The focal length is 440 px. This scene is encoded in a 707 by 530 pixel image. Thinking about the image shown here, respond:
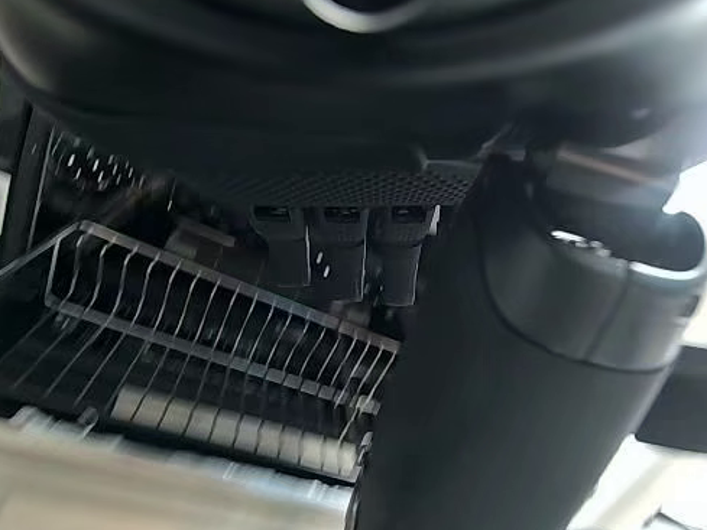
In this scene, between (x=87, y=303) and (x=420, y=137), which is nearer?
(x=420, y=137)

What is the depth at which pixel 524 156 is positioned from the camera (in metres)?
0.060

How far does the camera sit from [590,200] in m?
0.060

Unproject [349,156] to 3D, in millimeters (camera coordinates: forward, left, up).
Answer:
(61, 1, 15)

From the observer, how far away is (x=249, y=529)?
0.170 m

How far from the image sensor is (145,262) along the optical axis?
1.403 ft

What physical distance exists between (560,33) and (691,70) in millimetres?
17

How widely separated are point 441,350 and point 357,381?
17.64 inches

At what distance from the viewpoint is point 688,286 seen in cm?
5.8

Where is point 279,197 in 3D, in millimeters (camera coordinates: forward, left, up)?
(84, 14, 13)

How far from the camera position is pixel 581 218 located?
6.1cm

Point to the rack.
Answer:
(187, 342)

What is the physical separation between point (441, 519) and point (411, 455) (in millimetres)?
14

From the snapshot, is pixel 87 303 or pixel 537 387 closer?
pixel 537 387

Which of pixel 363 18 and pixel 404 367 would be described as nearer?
pixel 363 18

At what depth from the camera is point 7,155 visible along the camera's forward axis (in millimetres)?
365

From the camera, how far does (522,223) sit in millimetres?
58
